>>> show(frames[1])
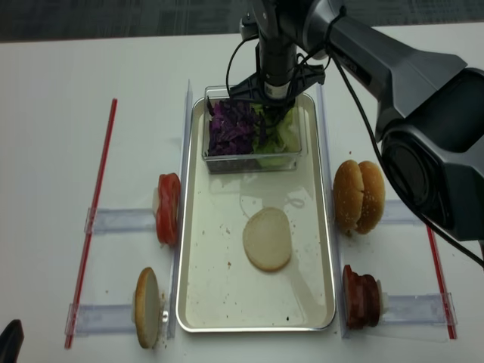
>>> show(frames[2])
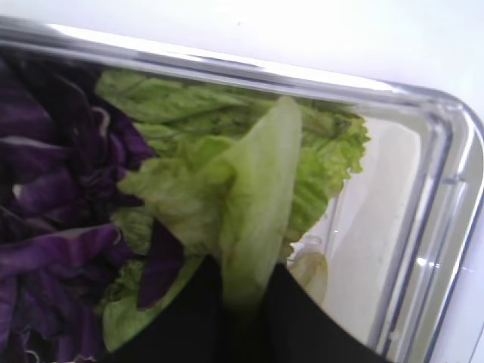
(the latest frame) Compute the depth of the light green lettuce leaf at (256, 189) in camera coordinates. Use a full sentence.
From the lens, the light green lettuce leaf at (256, 189) is about 4 inches away.
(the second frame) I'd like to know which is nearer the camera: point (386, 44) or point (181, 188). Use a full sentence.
Checking point (386, 44) against point (181, 188), the one with less depth is point (181, 188).
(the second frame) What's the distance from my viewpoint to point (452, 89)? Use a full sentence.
From where the picture was taken, point (452, 89) is about 6 inches away.
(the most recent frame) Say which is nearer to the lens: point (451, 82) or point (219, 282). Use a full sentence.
When point (451, 82) and point (219, 282) are compared by distance to the camera, the closer is point (219, 282).
